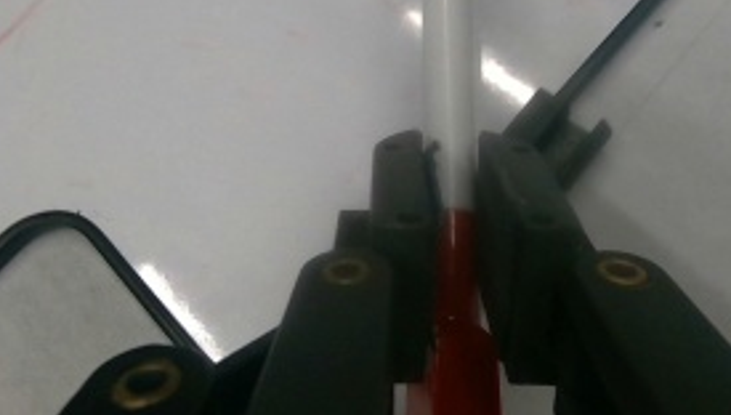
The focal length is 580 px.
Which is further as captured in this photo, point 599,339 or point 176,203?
point 176,203

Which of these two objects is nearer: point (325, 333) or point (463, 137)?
point (325, 333)

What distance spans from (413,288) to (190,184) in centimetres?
8.1

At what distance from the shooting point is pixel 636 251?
0.116m

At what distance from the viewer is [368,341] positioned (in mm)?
61

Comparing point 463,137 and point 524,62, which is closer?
point 463,137

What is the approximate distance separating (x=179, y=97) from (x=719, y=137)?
0.129 meters

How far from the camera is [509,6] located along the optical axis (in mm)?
135

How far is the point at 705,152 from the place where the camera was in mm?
118

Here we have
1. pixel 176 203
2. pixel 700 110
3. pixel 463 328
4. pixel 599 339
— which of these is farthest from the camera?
pixel 176 203

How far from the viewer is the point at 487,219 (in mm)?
89

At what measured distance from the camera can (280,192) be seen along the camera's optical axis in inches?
5.32

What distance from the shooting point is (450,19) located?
105 millimetres

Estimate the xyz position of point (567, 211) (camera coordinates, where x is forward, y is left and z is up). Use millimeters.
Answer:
(76, -27, -1)

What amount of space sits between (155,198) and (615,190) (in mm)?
106

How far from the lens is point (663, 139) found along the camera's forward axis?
121 mm

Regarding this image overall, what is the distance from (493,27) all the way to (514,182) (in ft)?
0.214

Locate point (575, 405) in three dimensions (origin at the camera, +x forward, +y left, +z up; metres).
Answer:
(0.069, -0.025, -0.024)

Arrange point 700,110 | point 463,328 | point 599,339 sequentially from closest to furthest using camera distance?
point 599,339 → point 463,328 → point 700,110

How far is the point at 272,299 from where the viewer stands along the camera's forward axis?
12.8 cm

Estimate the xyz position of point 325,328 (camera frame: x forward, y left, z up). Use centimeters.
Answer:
(6.3, 0.4, -1.3)

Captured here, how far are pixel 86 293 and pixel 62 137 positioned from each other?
0.043 metres

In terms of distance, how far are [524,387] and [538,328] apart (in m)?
0.037
